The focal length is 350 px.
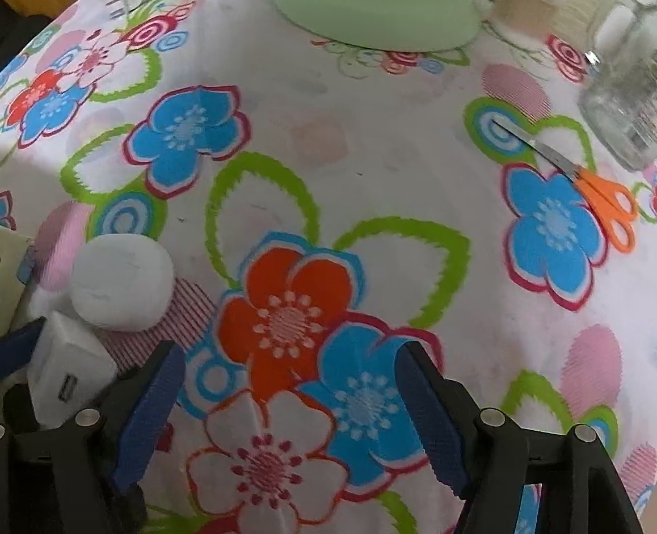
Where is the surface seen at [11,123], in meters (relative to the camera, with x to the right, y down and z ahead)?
(-0.270, -0.124, 0.189)

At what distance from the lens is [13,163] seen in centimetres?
17.5

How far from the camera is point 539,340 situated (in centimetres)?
15.0

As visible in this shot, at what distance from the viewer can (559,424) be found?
0.448 ft

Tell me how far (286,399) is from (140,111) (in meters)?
0.193

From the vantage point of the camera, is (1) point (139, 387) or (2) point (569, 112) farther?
(2) point (569, 112)

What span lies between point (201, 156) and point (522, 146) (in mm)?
192

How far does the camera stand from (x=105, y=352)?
4.79 inches

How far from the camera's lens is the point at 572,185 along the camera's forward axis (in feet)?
0.584

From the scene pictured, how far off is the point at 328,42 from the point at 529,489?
0.964 feet

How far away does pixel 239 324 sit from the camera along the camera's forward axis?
14.9 cm

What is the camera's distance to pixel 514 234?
166 mm

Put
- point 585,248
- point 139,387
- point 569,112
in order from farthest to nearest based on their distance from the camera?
point 569,112 > point 585,248 > point 139,387

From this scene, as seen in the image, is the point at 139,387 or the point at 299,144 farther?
the point at 299,144

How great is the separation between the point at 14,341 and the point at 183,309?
0.087 metres

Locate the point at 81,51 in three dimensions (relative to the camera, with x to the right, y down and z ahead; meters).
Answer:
(-0.219, -0.197, 0.212)

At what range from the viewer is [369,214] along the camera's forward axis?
167 mm
